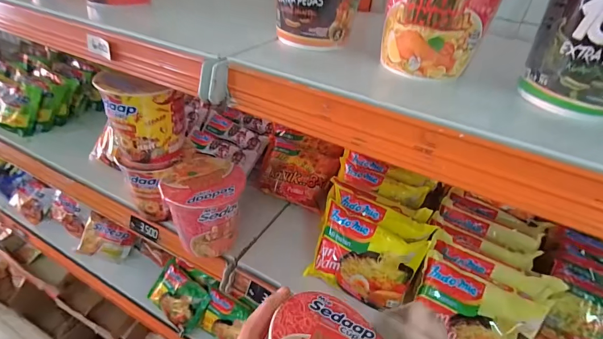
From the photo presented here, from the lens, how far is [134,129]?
416 millimetres

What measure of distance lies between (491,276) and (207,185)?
372 millimetres

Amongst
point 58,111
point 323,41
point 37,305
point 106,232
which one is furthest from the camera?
point 37,305

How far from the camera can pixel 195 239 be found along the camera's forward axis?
444mm

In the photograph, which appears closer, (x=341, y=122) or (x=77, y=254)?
(x=341, y=122)

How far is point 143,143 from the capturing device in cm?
43.5

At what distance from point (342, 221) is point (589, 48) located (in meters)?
0.291

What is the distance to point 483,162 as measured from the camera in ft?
0.718

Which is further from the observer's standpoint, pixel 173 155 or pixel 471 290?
pixel 173 155

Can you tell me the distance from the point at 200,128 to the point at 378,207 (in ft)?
1.302

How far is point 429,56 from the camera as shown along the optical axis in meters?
0.277

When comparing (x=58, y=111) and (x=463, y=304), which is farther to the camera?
(x=58, y=111)

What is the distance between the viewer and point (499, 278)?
39.4cm

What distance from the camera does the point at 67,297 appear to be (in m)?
1.147

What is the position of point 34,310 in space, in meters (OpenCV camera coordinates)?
(-1.249, 0.661, 1.532)

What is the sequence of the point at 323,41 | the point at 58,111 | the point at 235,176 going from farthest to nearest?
1. the point at 58,111
2. the point at 235,176
3. the point at 323,41

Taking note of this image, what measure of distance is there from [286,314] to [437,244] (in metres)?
0.254

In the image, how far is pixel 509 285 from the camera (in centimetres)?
39.0

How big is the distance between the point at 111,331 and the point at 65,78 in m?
0.821

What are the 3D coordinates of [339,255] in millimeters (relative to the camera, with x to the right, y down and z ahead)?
(50, 111, 427)

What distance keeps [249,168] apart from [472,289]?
15.05 inches

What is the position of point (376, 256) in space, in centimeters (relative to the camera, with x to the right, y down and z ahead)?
(9.4, 10.9, 41.0)

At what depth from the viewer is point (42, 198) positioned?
98.8cm
